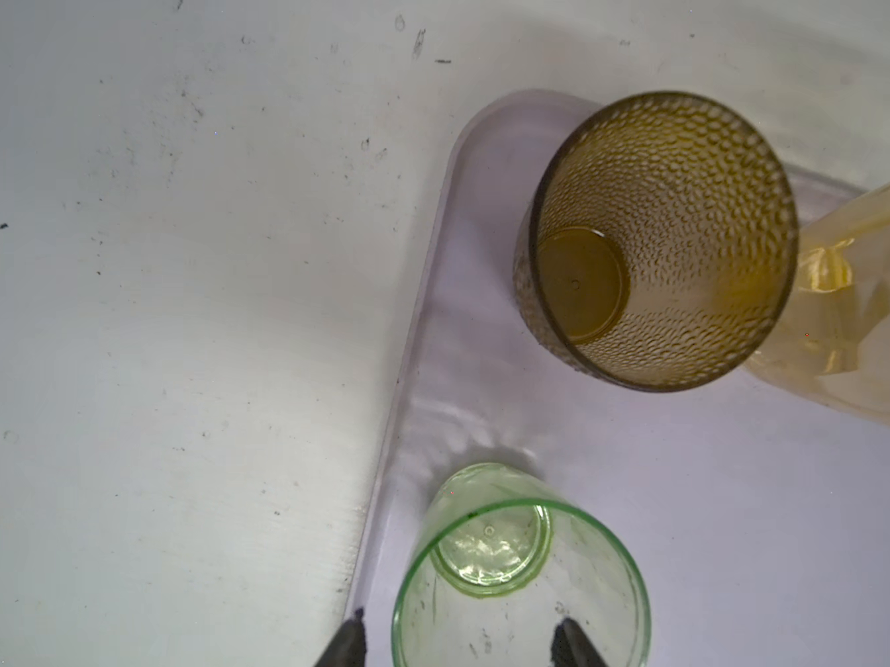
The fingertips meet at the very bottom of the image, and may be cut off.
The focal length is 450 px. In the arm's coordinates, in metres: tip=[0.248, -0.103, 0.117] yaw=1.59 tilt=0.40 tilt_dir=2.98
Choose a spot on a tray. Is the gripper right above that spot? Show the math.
Tray: at (867, 566)
Spot straight below the gripper: (433, 492)
Error right in the picture ≈ 0.206 m
Error up in the picture ≈ -0.038 m
Picture right, in the arm's axes = (cos(yaw), sin(yaw)) = (cos(1.59), sin(1.59)) = (-0.019, 1.000)
Picture up, in the arm's axes = (-sin(yaw), cos(yaw)) = (-1.000, -0.019)
Move = error right * picture right + error up * picture up = 0.206 * (-0.019, 1.000) + (-0.038) * (-1.000, -0.019) = (0.034, 0.207) m
Target = tip + move = (0.248, -0.103) + (0.034, 0.207) = (0.282, 0.104) m
Distance to move = sqrt(0.034^2 + 0.207^2) = 0.210 m
Lined up (within 0.02 m)? 0.210 >= 0.02, so no
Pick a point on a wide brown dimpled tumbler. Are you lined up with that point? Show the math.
Wide brown dimpled tumbler: at (659, 229)
Spot straight below the gripper: (433, 492)
Error right in the picture ≈ 0.082 m
Error up in the picture ≈ 0.099 m
Picture right, in the arm's axes = (cos(yaw), sin(yaw)) = (cos(1.59), sin(1.59)) = (-0.019, 1.000)
Picture up, in the arm's axes = (-sin(yaw), cos(yaw)) = (-1.000, -0.019)
Move = error right * picture right + error up * picture up = 0.082 * (-0.019, 1.000) + 0.099 * (-1.000, -0.019) = (-0.101, 0.080) m
Target = tip + move = (0.248, -0.103) + (-0.101, 0.080) = (0.147, -0.023) m
Distance to move = sqrt((-0.101)^2 + 0.080^2) = 0.129 m
Lined up (within 0.02 m)? 0.129 >= 0.02, so no
